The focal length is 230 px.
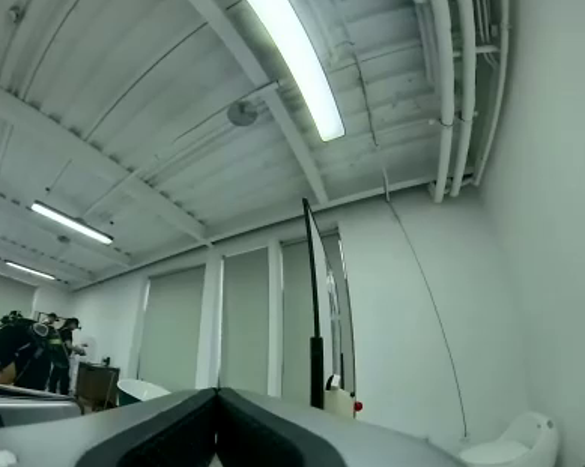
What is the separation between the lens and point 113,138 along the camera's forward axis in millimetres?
1572

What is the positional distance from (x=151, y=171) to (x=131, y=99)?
2.590 feet

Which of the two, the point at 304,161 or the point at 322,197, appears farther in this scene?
the point at 322,197

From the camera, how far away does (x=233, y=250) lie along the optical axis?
9.688 ft

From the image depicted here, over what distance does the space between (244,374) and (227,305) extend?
0.887 metres

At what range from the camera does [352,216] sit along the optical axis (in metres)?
2.520

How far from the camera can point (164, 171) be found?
2.031m

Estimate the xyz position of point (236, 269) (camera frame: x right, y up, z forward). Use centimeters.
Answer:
(-71.3, -46.2, 287.8)

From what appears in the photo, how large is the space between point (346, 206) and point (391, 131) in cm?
90.1

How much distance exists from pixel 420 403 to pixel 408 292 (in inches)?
35.53

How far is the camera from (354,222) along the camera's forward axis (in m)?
2.476

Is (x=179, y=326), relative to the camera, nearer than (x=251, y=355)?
No

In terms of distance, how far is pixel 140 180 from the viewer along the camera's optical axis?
6.672 ft

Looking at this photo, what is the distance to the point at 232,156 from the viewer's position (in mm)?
2049

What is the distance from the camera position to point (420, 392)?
149.5 cm

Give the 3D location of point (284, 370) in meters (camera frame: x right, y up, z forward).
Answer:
(-0.012, -1.324, 1.998)

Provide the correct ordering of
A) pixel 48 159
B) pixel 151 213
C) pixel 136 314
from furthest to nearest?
1. pixel 136 314
2. pixel 151 213
3. pixel 48 159

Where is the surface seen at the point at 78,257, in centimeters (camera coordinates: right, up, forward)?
(-406.7, -28.5, 313.2)

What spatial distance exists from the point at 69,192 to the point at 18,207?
1.070 meters

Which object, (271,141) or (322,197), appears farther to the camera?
(322,197)

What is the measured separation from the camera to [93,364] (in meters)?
2.413

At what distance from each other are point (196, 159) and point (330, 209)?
150.9cm

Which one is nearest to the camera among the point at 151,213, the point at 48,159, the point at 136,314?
the point at 48,159
